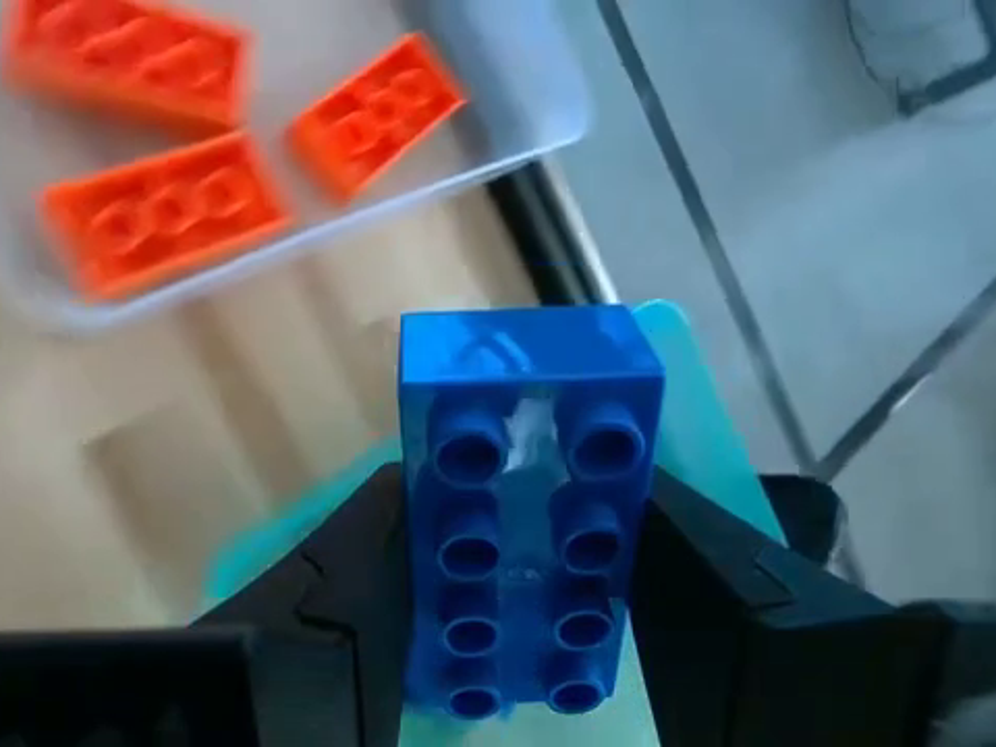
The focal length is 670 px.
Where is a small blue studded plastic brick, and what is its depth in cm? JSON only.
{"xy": [532, 382], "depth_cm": 7.6}
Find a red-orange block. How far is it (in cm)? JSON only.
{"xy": [135, 59], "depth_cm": 20.2}
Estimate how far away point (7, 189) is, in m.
0.198
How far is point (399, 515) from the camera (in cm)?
8.6
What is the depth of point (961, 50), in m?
2.541
